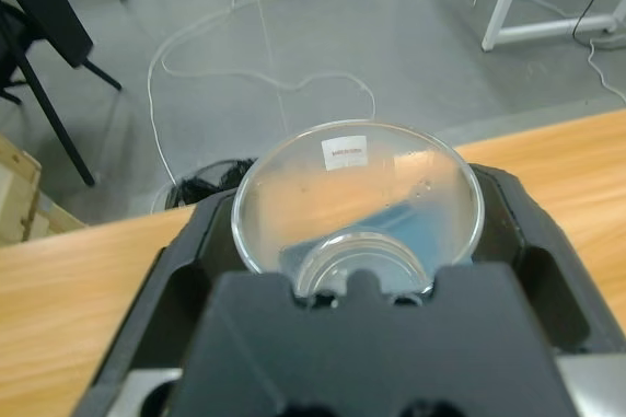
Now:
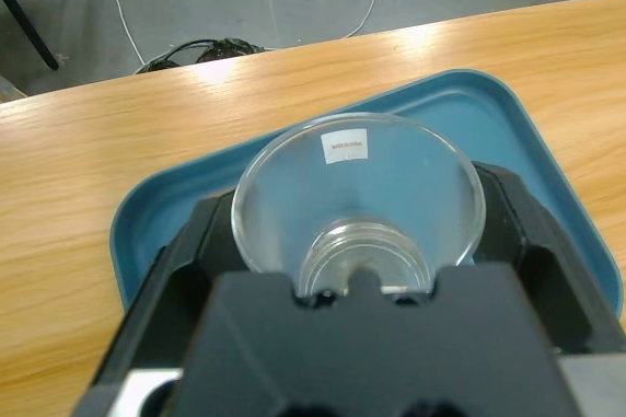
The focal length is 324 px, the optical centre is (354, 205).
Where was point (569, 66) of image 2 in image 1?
[533, 181]
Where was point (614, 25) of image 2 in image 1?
[566, 146]
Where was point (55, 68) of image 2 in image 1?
[91, 184]
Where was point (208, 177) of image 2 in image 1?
hidden
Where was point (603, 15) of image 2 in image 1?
[555, 140]
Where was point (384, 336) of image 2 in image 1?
on the gripper
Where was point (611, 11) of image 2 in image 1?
[561, 136]
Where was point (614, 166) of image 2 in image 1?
[586, 262]
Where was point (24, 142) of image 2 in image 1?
[90, 263]
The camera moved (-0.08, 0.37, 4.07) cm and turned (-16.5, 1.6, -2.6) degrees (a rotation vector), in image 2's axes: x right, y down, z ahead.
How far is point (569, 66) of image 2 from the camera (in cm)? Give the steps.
In image 1: (533, 181)
Lens distortion: small
Without the rotation = (533, 181) rotated by (16.5, -1.6, 2.6) degrees = (535, 92)
Disparity in x = 535 - 569 = -34 px
Pixels from centre = 535 - 354 = 181 px
Depth = (focal length × move right - pixels from centre × move ahead) / disparity = (324 × (-0.08) - 181 × 4.07) / (-34) = (-25.92 - 736.67) / (-34) = -762.59 / (-34) = 22.4 cm
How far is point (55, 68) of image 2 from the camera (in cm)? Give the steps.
In image 1: (91, 184)
Lens distortion: small
Without the rotation = (91, 184) rotated by (16.5, -1.6, 2.6) degrees = (60, 70)
Disparity in x = 60 - 55 = 5 px, too small to triangulate
Depth by eye ≈ 102.3 cm
